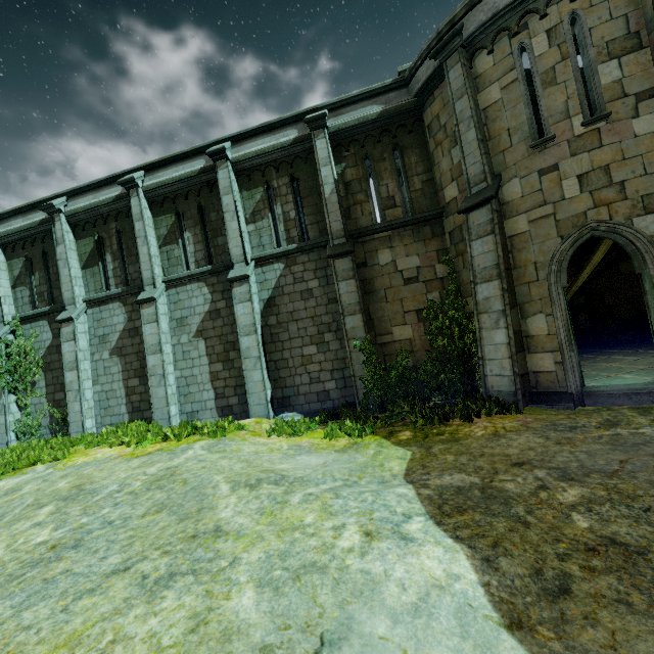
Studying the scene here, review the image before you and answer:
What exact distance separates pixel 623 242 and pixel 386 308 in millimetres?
5877

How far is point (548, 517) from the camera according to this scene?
369cm

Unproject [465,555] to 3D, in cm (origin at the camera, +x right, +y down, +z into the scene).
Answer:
(129, 213, 306)

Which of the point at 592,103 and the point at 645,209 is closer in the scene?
the point at 645,209

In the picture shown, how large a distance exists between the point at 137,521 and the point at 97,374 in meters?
10.5

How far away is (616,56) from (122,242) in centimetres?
1601

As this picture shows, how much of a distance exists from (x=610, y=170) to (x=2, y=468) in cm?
1711

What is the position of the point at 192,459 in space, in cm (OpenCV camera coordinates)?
(-293, 289, 714)

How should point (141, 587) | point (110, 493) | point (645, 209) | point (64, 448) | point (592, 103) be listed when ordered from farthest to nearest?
point (64, 448) → point (592, 103) → point (645, 209) → point (110, 493) → point (141, 587)

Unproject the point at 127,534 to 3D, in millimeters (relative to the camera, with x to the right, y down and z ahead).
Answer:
(-2618, 2725, 4285)

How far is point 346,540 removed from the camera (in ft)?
11.2

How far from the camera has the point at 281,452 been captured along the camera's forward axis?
24.6ft

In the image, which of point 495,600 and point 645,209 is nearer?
point 495,600

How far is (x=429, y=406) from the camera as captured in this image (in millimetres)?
8648

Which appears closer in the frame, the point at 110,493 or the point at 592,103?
the point at 110,493

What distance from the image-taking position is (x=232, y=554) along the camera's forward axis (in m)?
3.44

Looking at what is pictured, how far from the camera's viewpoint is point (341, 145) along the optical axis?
11.2 metres

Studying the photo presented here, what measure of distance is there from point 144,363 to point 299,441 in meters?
7.68

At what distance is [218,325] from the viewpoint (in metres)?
11.9

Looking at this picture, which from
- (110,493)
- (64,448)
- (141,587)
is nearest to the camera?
(141,587)

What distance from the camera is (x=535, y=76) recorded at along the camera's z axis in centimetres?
779

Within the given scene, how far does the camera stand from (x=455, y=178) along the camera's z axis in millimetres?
9758

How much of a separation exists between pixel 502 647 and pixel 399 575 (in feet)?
2.81
